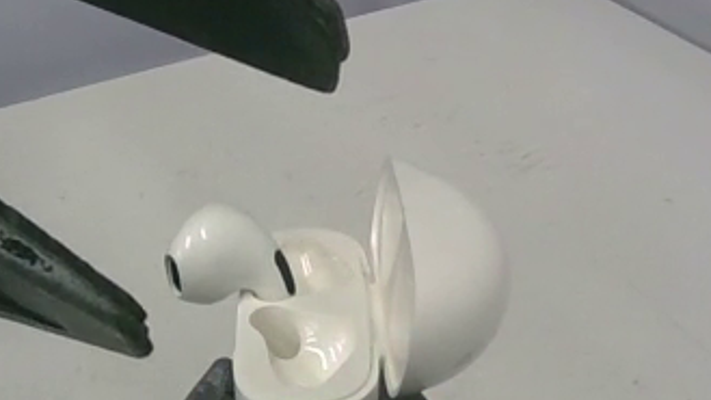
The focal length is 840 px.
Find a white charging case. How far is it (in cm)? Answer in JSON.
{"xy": [405, 312], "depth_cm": 11.1}
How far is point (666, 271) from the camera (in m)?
0.498
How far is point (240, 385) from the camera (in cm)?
11.4
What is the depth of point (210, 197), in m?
0.569
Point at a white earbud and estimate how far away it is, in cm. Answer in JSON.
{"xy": [221, 254], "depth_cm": 12.3}
